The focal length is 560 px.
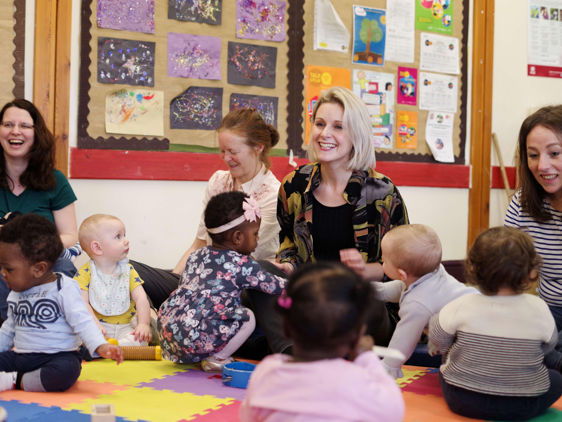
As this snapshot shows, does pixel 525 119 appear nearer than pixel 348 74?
Yes

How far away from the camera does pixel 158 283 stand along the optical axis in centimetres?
286

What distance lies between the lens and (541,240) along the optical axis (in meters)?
2.25

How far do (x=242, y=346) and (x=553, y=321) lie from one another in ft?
4.12

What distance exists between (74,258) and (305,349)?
6.76 ft

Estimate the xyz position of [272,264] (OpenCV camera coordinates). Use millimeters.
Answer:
(-35, 225, 2362)

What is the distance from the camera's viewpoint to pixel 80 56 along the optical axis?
3157 mm

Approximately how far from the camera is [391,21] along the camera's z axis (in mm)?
4037

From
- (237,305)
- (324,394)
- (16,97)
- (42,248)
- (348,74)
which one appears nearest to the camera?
(324,394)

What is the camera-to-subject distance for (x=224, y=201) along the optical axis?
2.14 m

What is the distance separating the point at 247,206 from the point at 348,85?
2044 millimetres

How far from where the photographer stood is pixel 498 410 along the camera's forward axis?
5.26ft

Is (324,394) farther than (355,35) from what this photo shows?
No

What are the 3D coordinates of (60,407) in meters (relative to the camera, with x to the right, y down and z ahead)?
(-0.65, 0.58, 1.65)

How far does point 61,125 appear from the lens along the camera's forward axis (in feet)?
10.3

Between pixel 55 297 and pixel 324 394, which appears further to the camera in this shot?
pixel 55 297

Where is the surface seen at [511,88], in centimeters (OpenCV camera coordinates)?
(183, -97, 448)

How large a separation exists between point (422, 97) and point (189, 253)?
217 cm

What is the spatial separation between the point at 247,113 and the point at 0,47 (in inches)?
54.6

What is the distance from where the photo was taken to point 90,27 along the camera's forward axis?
3.17 metres

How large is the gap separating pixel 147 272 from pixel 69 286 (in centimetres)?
103

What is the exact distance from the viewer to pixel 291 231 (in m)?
2.54

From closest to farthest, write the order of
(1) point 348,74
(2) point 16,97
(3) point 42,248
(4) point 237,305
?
(3) point 42,248 → (4) point 237,305 → (2) point 16,97 → (1) point 348,74
